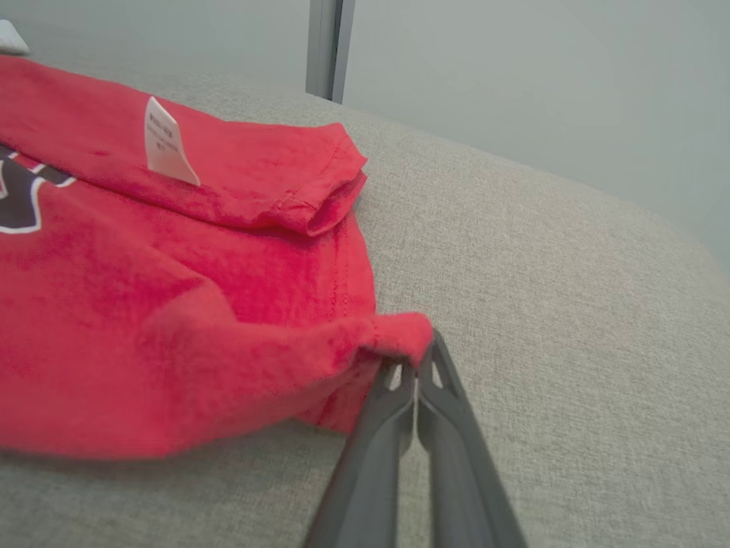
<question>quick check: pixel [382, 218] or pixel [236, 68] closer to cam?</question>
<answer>pixel [382, 218]</answer>
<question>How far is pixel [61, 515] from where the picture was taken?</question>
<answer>approximately 9.1 cm</answer>
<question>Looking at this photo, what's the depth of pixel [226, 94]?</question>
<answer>approximately 29.5 cm</answer>
